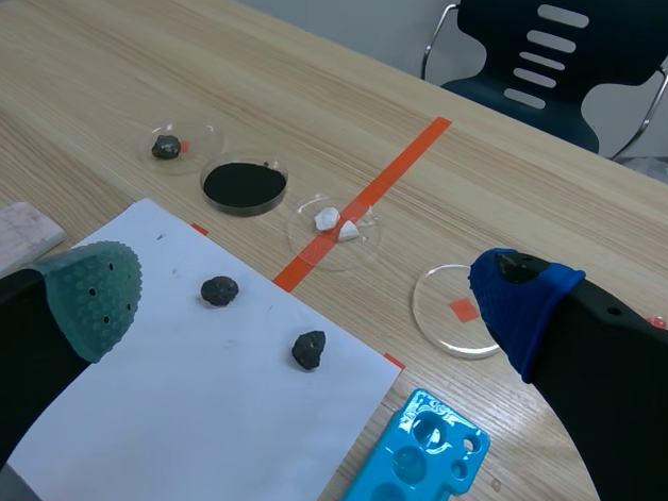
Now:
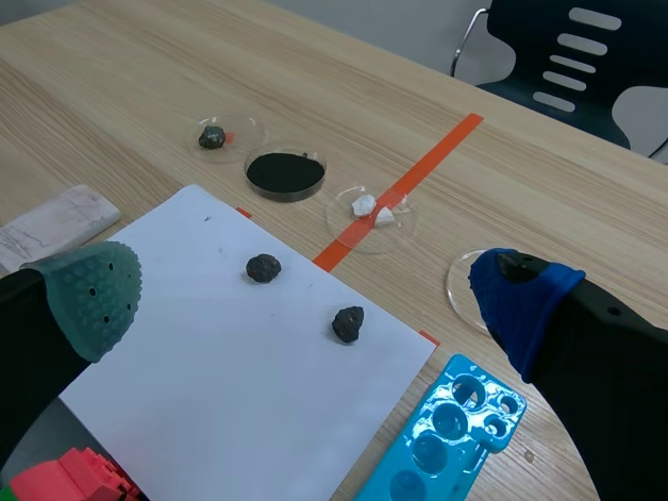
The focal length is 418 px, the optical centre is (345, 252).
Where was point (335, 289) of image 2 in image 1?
[296, 311]
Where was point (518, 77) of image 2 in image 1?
[489, 73]
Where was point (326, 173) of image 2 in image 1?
[287, 185]
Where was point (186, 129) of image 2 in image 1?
[139, 137]
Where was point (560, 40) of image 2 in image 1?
[529, 37]
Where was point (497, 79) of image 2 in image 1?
[468, 75]
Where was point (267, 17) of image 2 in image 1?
[228, 15]
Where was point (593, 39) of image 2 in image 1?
[561, 37]
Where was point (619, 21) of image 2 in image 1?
[587, 19]
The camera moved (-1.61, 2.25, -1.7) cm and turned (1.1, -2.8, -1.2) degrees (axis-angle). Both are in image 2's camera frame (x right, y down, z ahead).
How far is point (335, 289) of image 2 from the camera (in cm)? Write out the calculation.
Same point in image 1: (296, 311)
Lens distortion: small
With the camera's turn undone = (296, 311) rotated by (-1.1, 2.8, 1.2) degrees = (315, 318)
Parallax in y = 318 − 289 = 29 px
Pixels from centre = 318 − 252 = 66 px
Depth = (focal length × move down − pixels from centre × move ahead) / parallax = (418 × 2.25 − 66 × (-1.7)) / 29 = (940.5 − (-112.2)) / 29 = 1052.7 / 29 = 36.3 cm
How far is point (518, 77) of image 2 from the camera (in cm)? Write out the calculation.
Same point in image 1: (489, 73)
Lens distortion: small
With the camera's turn undone = (489, 73) rotated by (-1.1, 2.8, 1.2) degrees = (515, 83)
Parallax in y = 83 − 77 = 6 px, too small to triangulate
Estimated depth ≈ 110.2 cm
